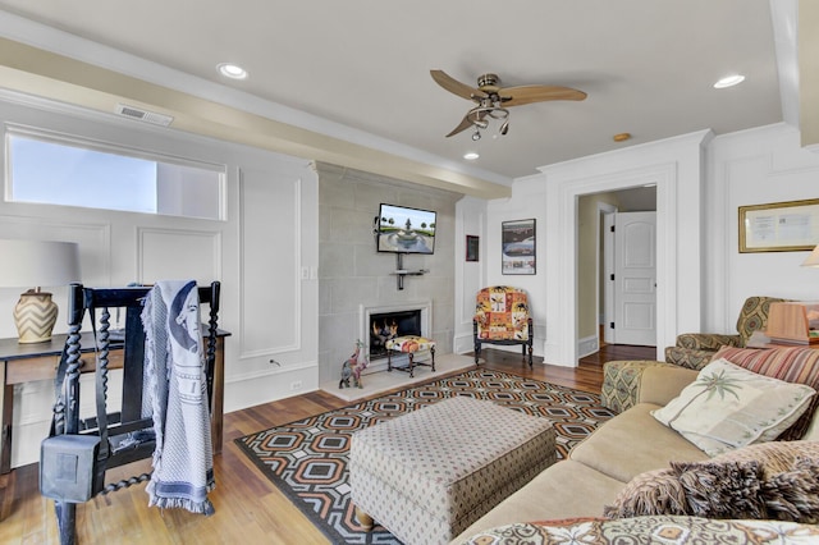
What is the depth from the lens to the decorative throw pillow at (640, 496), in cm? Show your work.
Opposite edges: (603, 511), (687, 506)
True size across the view ≈ 14.5 cm
Apparent size = √((687 − 603)² + (511 − 506)²) = 84 px
Focal length ≈ 390 px
Distance = focal length × true size ÷ apparent size = 390 × 14.5 ÷ 84 = 67.3 cm
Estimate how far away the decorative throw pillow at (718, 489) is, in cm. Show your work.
Opposite edges: (675, 477), (765, 475)
True size across the view ≈ 14.6 cm
Apparent size = √((765 − 675)² + (477 − 475)²) = 90 px
Distance = focal length × true size ÷ apparent size = 390 × 14.6 ÷ 90 = 63.3 cm
